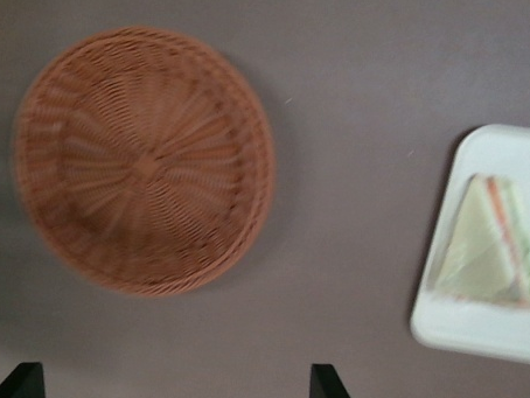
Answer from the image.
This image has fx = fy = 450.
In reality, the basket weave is 290 millimeters wide.
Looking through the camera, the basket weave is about 528 millimeters away.
